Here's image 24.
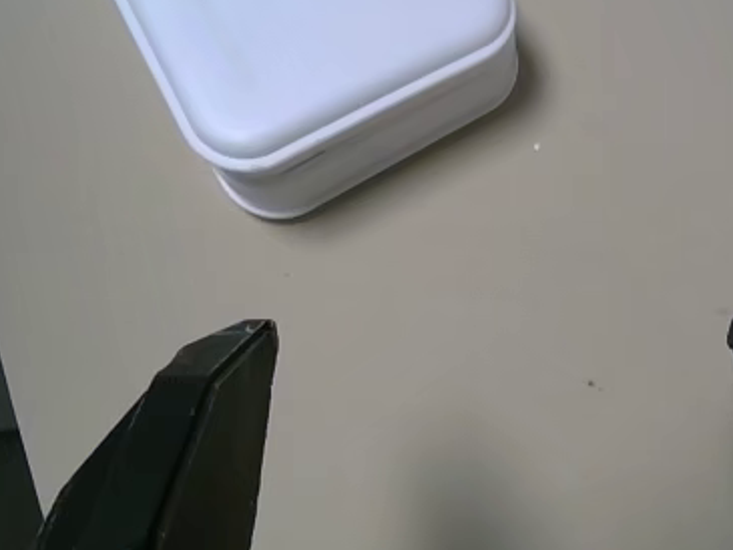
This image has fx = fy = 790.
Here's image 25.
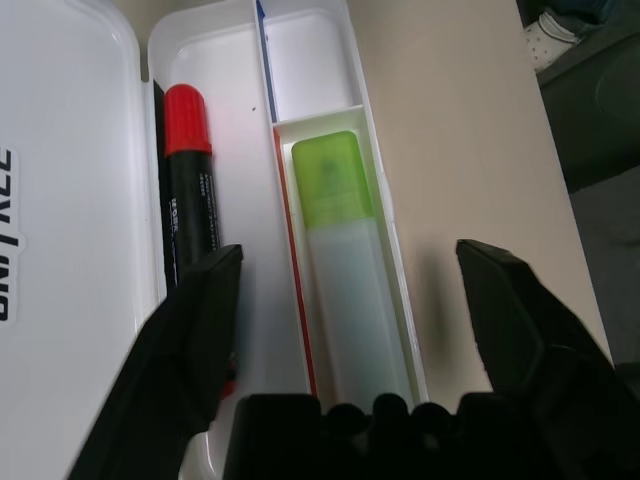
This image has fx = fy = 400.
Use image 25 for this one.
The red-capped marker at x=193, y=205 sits 15 centimetres from the camera.
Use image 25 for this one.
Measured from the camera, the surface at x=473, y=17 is 18 centimetres away.
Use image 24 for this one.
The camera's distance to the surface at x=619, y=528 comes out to 17 centimetres.
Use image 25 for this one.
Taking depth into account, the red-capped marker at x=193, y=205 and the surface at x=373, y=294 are 7 centimetres apart.
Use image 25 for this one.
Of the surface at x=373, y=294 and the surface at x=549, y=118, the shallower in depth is the surface at x=373, y=294.
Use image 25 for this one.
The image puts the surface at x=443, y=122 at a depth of 17 centimetres.
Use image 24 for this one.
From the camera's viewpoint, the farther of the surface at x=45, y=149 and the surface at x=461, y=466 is the surface at x=45, y=149.
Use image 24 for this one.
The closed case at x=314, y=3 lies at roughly 20 centimetres from the camera.
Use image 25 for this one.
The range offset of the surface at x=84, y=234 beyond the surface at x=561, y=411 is 6 centimetres.
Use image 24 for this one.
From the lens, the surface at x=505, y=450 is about 18 centimetres away.
